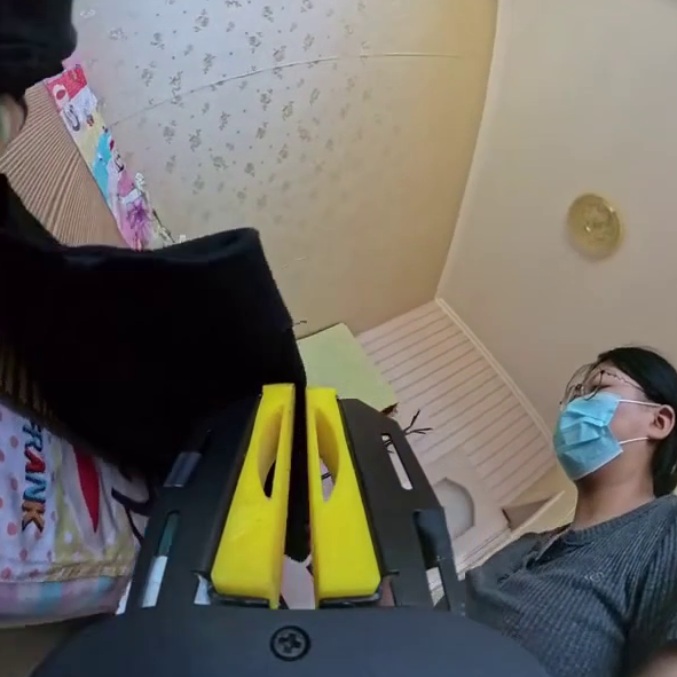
Tell me the distance between the camera and the point at (401, 134). Round it.
2.1 m

Tell me the distance between the camera and the point at (514, 195). Round it.
2.3 m

Tell me the distance between the camera and the point at (447, 359). Round it.
3.4 m

Tell me the distance between the camera and the point at (248, 191). Round it.
1.9 m

Tell me the distance between the camera and the point at (451, 427). Round it.
3.0 m

